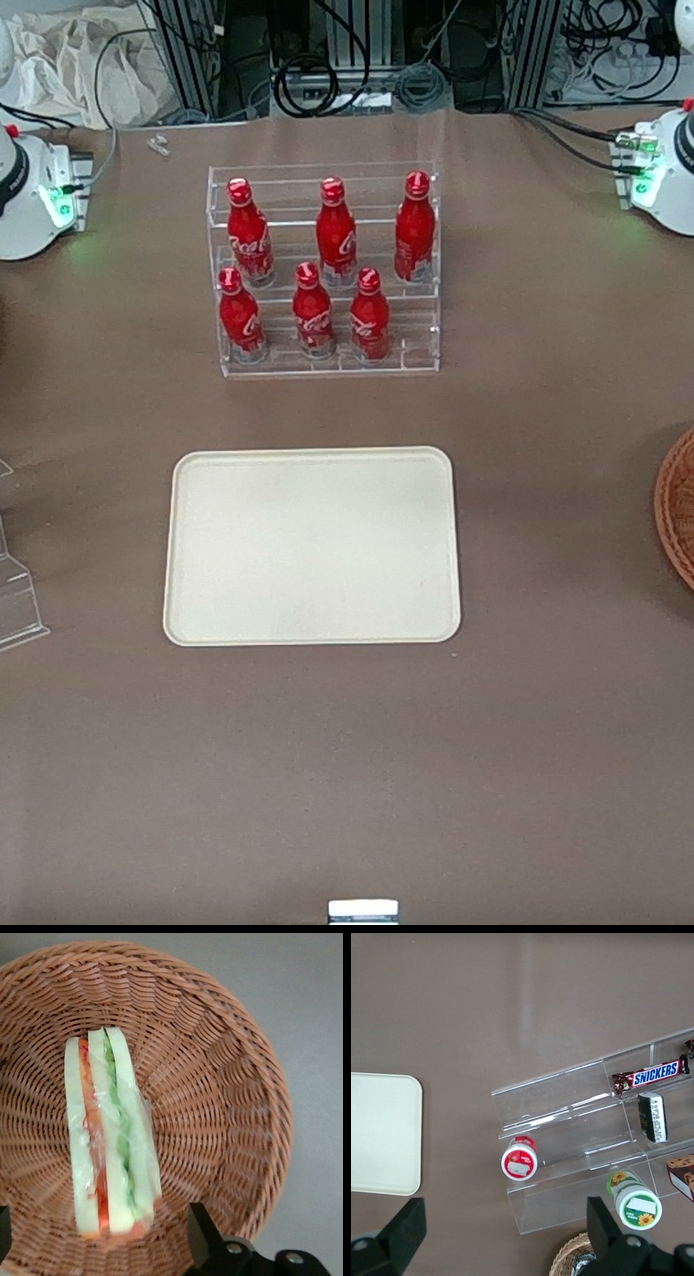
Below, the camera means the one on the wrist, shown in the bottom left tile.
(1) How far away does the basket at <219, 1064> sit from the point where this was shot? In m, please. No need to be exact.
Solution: about 0.26 m
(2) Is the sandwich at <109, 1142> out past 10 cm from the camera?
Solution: yes
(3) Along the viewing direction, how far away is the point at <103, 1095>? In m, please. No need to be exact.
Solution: about 0.20 m
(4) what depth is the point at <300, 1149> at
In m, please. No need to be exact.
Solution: about 0.30 m
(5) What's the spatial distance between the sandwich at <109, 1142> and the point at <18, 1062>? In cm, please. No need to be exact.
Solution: about 13 cm
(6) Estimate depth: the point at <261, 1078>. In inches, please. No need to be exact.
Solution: about 9 in
